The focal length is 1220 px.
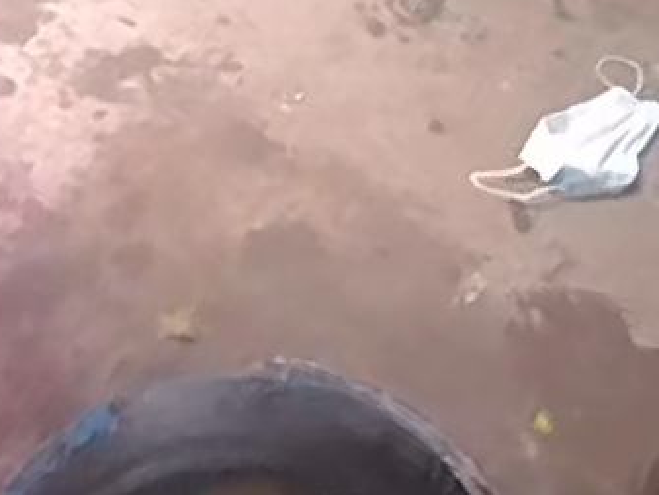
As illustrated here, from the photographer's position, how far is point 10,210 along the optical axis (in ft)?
3.242

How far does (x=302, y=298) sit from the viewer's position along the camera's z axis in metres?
0.967

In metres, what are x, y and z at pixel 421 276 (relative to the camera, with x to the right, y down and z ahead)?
(0.074, 0.023, 0.998)

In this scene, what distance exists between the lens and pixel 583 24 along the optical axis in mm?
1226

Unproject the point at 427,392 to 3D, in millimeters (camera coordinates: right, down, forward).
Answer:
(71, 106, 918)

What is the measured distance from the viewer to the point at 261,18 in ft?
3.831

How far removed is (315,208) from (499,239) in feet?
0.509

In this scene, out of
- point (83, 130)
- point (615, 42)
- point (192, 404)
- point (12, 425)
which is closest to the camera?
point (192, 404)

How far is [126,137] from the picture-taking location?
41.27 inches

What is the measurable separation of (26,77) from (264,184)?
0.244 meters

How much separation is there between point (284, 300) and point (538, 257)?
0.220m

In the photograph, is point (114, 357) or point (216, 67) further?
point (216, 67)

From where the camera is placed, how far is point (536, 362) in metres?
0.958

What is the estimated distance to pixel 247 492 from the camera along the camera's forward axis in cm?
69.7

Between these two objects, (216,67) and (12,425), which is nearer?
(12,425)

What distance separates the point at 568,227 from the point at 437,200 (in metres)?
0.112

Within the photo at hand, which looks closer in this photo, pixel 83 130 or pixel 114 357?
pixel 114 357

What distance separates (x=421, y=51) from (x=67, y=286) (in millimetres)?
426

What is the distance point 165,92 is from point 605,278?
411mm

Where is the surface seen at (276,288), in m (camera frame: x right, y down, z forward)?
(-0.042, 0.032, 0.970)

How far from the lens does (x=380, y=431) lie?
2.140 ft

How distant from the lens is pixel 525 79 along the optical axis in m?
1.154

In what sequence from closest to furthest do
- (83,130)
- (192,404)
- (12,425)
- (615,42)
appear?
(192,404) < (12,425) < (83,130) < (615,42)
